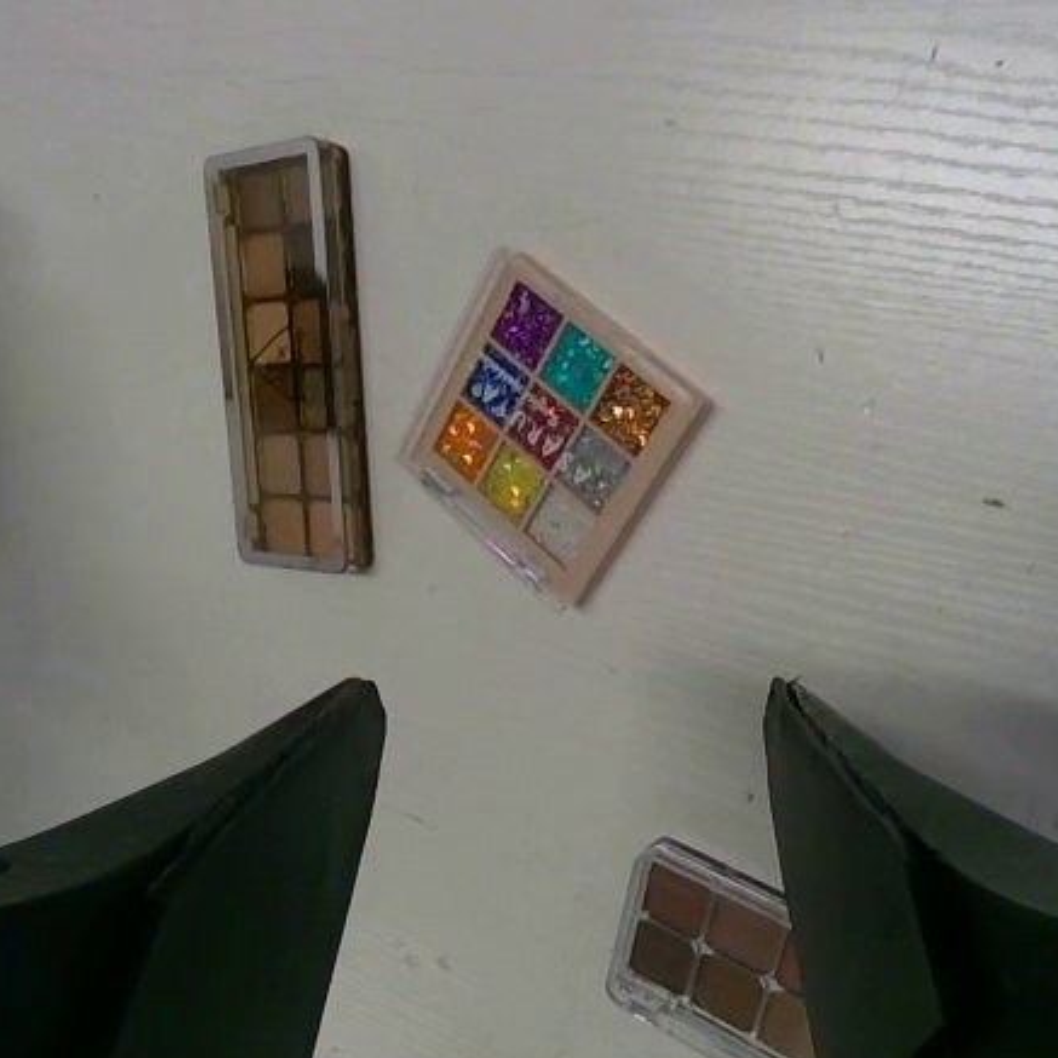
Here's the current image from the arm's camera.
1. Estimate depth: the multicolour palette at (550,429). Use centimetres.
The multicolour palette at (550,429) sits about 25.5cm away.
2. How far from the camera would you say the beige palette at (282,204) is? Use centimetres.
28.9cm, roughly.
3. wondering how long the beige palette at (282,204) is
Use centimetres.
My estimate is 13.1cm.
